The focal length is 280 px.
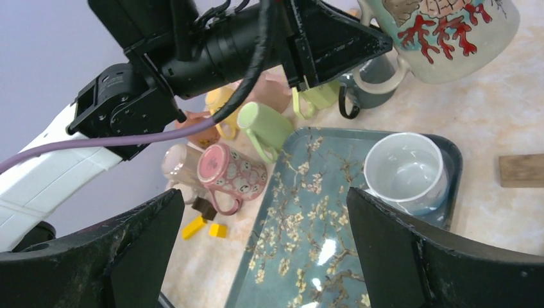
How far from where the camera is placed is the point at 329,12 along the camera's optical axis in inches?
8.89

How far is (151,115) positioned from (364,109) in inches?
14.71

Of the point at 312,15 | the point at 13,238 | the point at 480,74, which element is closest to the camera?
the point at 312,15

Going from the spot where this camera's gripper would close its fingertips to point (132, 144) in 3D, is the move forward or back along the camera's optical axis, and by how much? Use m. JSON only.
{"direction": "forward", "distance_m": 0.092}

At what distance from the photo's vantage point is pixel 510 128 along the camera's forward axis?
0.352 meters

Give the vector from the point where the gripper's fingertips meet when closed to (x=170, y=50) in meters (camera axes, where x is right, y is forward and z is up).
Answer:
(-0.082, 0.087, 0.110)

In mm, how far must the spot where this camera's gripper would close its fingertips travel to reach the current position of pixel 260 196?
428

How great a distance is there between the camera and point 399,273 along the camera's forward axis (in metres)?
0.090

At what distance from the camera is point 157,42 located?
217 millimetres

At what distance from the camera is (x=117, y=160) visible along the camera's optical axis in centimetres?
26.7

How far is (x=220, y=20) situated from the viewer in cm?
23.9

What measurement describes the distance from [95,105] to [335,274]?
0.373 m

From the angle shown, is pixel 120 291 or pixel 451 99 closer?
pixel 120 291

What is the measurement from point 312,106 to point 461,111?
249mm

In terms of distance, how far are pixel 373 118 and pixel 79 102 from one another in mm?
420

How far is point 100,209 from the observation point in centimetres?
74.1

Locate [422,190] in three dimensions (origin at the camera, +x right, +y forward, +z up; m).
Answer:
(0.208, 0.382, -0.048)

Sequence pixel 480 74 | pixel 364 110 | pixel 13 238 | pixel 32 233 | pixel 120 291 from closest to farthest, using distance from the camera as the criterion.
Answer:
pixel 120 291, pixel 13 238, pixel 32 233, pixel 480 74, pixel 364 110

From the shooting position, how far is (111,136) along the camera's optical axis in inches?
9.73

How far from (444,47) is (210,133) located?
0.570 m

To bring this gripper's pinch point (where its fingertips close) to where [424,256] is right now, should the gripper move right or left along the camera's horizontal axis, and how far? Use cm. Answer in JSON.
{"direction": "right", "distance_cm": 4.6}

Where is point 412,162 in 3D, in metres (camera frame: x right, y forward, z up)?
(0.196, 0.386, -0.010)

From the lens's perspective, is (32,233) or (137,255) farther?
(32,233)

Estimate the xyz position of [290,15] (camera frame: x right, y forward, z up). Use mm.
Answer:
(15, 219, 111)

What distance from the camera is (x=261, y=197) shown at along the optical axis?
56.8 centimetres

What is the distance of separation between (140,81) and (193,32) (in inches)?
2.53

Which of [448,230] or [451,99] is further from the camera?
[451,99]
